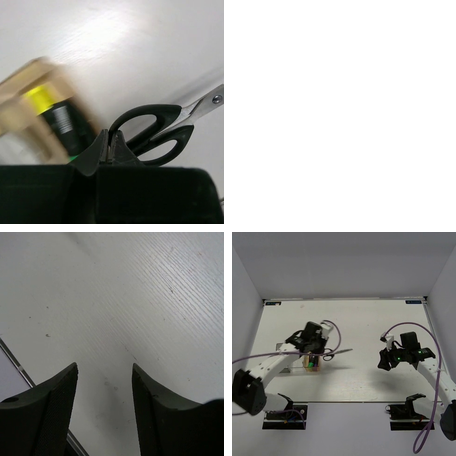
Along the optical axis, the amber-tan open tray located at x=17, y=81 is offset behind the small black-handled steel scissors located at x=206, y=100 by 8 cm.
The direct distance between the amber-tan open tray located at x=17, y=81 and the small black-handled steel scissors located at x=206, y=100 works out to 21 cm.
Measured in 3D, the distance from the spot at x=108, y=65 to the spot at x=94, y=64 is 2 cm.
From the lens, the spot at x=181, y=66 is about 25 cm away.
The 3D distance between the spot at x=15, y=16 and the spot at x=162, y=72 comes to 21 cm.
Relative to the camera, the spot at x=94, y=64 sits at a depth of 25 cm.
